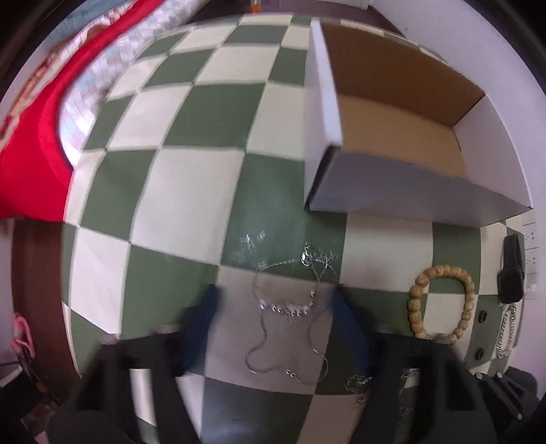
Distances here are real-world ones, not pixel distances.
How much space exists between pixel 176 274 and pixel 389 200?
0.135 m

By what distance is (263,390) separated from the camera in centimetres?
10.8

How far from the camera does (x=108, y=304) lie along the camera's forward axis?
4.64 inches

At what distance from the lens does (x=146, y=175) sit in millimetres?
136

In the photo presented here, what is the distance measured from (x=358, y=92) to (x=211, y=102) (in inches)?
5.06

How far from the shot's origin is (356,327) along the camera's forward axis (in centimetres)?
8.3

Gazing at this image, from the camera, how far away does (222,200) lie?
0.131 metres

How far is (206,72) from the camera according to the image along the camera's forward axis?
15.8 centimetres

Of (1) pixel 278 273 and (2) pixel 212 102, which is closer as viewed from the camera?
(1) pixel 278 273

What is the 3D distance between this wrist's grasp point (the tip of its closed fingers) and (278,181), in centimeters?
6.7

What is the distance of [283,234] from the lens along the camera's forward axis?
127mm

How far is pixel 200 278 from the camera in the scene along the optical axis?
0.122m

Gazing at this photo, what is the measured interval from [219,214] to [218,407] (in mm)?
136

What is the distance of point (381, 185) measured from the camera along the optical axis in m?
0.084

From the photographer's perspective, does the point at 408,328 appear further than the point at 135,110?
No

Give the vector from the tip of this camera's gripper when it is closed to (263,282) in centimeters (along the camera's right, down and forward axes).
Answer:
(-0.6, -0.4, -0.9)

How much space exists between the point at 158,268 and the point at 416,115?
25.8 centimetres

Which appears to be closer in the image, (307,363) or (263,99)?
(307,363)

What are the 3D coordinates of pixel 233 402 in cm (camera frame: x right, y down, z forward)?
(-2.8, 11.6, 10.6)

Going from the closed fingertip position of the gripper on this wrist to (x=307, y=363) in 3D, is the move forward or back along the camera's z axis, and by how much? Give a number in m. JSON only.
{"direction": "back", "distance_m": 0.019}

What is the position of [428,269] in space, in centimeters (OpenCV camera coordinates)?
(10.9, 2.7, 11.8)

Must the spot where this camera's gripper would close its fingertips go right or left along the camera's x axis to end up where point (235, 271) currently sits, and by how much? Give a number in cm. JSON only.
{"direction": "left", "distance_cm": 2.3}

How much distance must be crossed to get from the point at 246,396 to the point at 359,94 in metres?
0.251

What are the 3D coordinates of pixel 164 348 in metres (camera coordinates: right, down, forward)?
(-0.043, 0.046, 0.064)
